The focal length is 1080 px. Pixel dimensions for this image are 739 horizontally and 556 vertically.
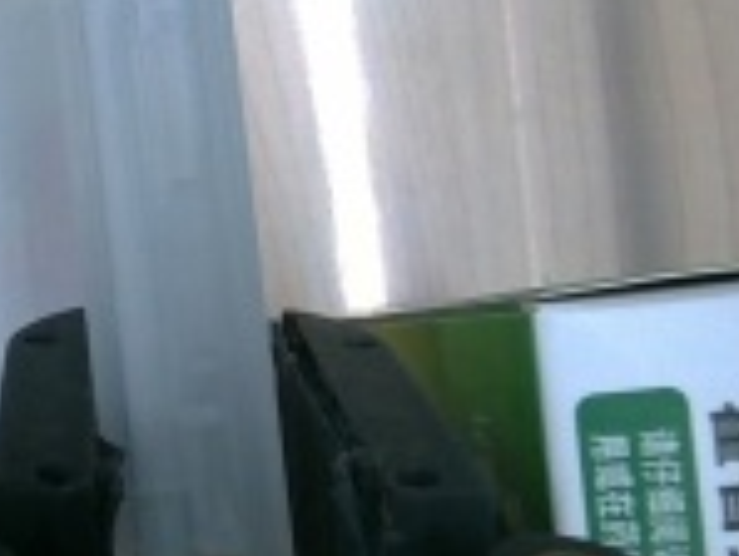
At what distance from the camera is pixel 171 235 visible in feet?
0.26

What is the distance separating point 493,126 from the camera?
0.19m

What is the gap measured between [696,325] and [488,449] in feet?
0.07

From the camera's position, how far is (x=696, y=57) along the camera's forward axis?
0.20 metres

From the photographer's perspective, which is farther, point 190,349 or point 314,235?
point 314,235

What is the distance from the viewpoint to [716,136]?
0.650 feet

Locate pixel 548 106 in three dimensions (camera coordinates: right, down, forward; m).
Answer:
(0.028, -0.028, 0.192)

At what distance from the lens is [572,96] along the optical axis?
7.59 inches

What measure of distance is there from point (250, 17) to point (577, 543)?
121mm

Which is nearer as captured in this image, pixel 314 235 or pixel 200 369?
pixel 200 369

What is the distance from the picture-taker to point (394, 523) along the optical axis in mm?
72

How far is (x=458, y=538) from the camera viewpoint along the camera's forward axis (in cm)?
7.3

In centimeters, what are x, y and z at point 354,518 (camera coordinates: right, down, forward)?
(-0.1, 1.7, 7.6)

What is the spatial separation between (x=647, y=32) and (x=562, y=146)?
0.02 metres

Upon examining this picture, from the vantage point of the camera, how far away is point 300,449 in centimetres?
8.6

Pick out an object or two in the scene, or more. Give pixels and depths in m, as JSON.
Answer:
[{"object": "white-and-green medicine box", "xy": [731, 459], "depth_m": 0.093}]

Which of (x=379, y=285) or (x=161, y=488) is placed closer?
(x=161, y=488)
